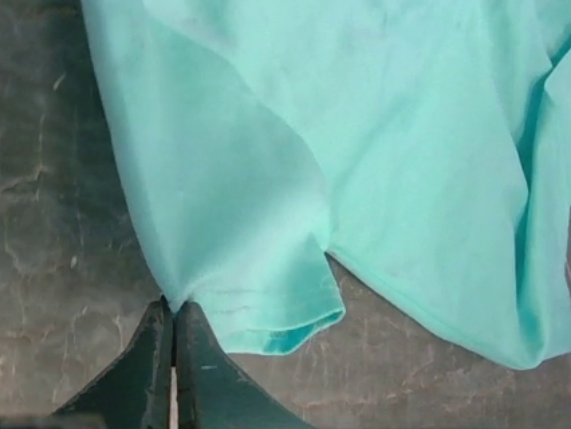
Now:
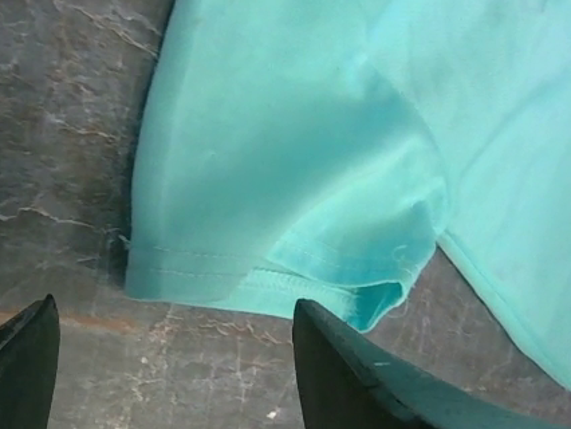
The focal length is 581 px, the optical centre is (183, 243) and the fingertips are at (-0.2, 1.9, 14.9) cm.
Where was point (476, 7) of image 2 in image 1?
[330, 44]
